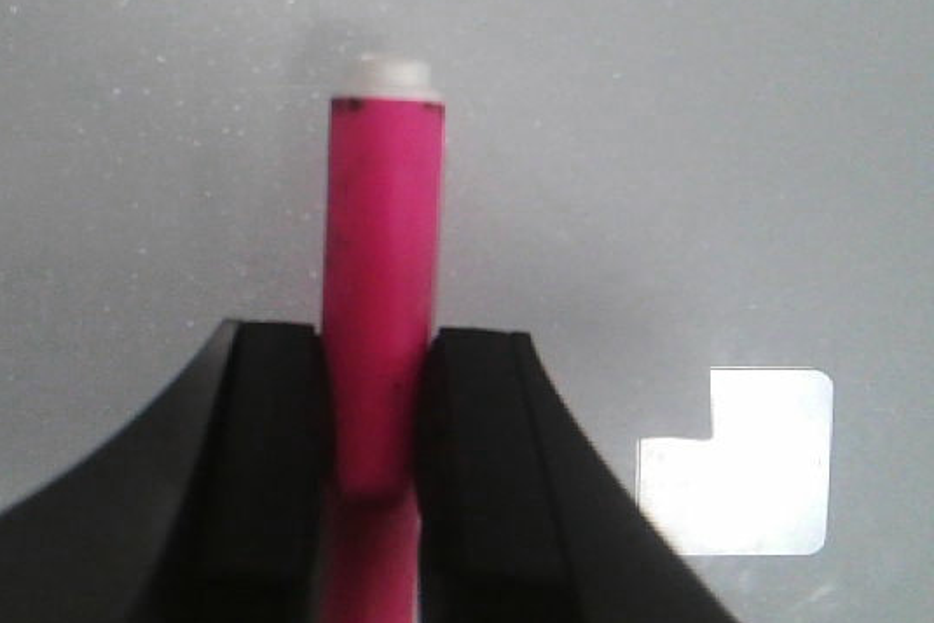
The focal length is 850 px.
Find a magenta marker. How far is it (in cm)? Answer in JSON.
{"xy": [384, 243], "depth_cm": 10.5}
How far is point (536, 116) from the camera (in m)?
0.15
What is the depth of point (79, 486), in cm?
7.7
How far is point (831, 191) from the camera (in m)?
0.15
